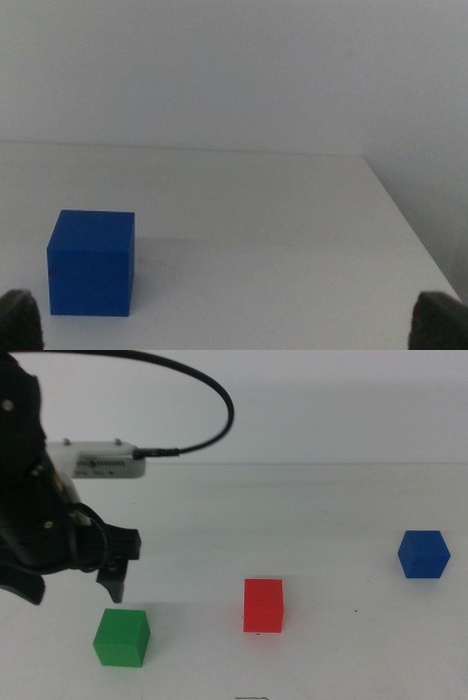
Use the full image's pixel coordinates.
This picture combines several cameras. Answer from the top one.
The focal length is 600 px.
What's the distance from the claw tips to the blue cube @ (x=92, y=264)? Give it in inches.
10.4
